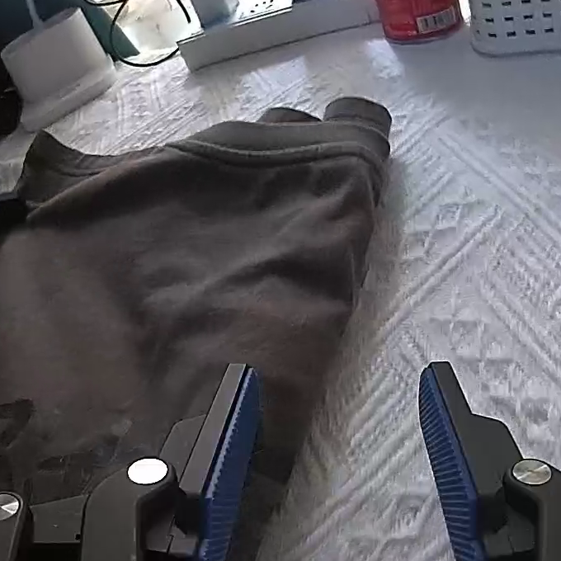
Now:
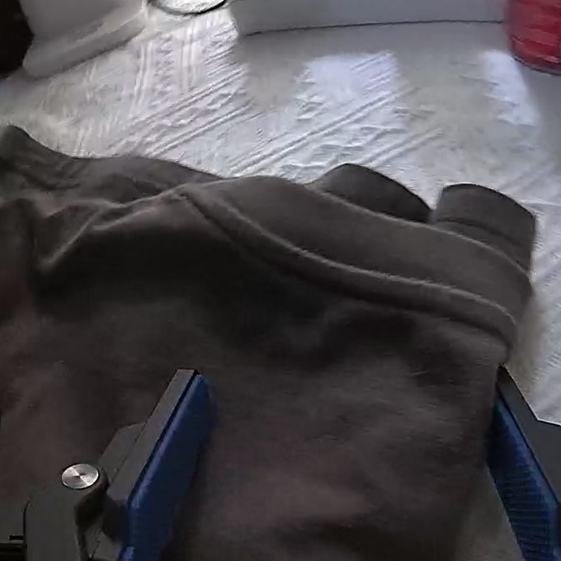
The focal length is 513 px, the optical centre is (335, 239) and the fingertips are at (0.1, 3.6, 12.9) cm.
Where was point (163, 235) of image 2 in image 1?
[160, 165]
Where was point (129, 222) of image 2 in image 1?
[137, 163]
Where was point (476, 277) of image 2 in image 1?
[351, 137]
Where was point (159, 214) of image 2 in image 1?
[156, 157]
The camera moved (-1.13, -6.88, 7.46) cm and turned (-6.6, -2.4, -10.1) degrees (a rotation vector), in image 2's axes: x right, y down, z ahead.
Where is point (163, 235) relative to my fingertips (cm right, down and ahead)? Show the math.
Same point in image 1: (160, 165)
Lens distortion: small
Corrected for the turn = (160, 165) rotated by (6.6, 2.4, 10.1) degrees = (200, 77)
Disparity in y = 77 - 235 = -158 px
Pixels from centre = 77 - 239 = -162 px
Depth = (focal length * move down - pixels from centre * move ahead) / disparity = (513 * (-6.88) - (-162) * 7.46) / (-158) = (-3529.44 - (-1208.52)) / (-158) = -2320.92 / (-158) = 14.7 cm
Right of the camera: about -5.1 cm
Down from the camera: about -0.1 cm
Offset = (right, down, depth) - fingertips = (-5.1, -0.1, 14.7) - (0.1, 3.6, 12.9) = (-5.2, -3.7, 1.8) cm
Between the fingers? no
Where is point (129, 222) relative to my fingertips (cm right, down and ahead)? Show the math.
Same point in image 1: (137, 163)
Lens distortion: significant, but it mostly cancels in the depth
Corrected for the turn = (137, 163) rotated by (6.6, 2.4, 10.1) degrees = (178, 71)
Disparity in y = 71 - 222 = -151 px
Pixels from centre = 71 - 239 = -168 px
Depth = (focal length * move down - pixels from centre * move ahead) / disparity = (513 * (-6.88) - (-168) * 7.46) / (-151) = (-3529.44 - (-1253.28)) / (-151) = -2276.16 / (-151) = 15.1 cm
Right of the camera: about -6.5 cm
Down from the camera: about -0.5 cm
Offset = (right, down, depth) - fingertips = (-6.5, -0.5, 15.1) - (0.1, 3.6, 12.9) = (-6.6, -4.1, 2.2) cm
Between the fingers? no
